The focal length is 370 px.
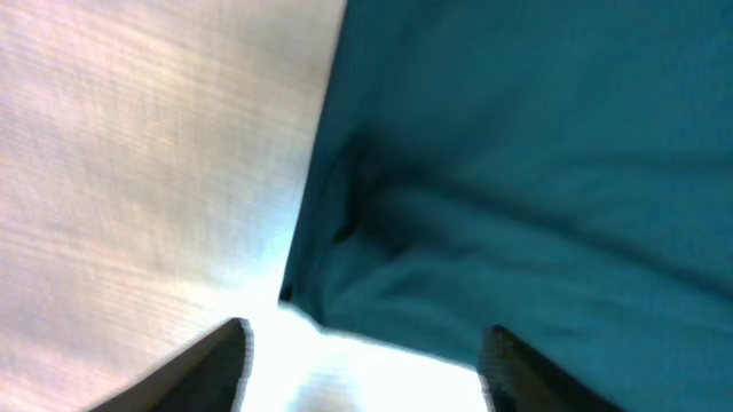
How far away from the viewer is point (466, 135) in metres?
0.203

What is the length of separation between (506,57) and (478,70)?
0.58 inches

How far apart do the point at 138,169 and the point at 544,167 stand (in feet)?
0.812

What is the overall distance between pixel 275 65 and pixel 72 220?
7.43 inches

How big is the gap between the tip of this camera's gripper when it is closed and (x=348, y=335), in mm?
186

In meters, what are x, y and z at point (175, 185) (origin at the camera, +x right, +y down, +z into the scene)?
(-0.124, -0.013, 0.239)

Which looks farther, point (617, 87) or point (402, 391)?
point (402, 391)

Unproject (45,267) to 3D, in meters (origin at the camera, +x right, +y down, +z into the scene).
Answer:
(-0.245, 0.046, 0.280)

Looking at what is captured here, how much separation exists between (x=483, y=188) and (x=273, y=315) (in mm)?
173

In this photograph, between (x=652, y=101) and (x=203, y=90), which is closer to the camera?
(x=652, y=101)

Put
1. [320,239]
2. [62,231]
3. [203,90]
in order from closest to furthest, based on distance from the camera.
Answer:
1. [203,90]
2. [320,239]
3. [62,231]

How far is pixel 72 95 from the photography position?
22.3 centimetres

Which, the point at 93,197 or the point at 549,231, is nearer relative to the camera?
the point at 549,231

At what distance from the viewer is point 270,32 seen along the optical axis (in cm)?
19.6

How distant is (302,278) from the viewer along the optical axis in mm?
254

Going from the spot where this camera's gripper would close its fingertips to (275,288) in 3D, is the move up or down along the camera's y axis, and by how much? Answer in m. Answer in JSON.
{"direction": "down", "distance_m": 0.024}

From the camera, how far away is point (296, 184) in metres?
0.229

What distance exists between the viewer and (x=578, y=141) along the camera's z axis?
19.7 centimetres

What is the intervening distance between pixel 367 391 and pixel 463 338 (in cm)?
9.4

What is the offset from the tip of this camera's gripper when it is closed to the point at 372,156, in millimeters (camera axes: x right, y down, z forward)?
(4, -63, 120)

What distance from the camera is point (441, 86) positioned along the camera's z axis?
0.195 meters

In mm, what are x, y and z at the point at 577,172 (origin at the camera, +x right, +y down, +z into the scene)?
(115, -19, 203)

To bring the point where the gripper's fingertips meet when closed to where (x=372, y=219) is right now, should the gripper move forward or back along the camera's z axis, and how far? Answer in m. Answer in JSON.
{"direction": "forward", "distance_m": 0.135}

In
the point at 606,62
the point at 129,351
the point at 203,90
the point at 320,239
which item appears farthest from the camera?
the point at 129,351

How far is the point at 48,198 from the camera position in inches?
10.03

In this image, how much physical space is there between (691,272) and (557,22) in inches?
6.57

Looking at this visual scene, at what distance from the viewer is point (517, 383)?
0.075 meters
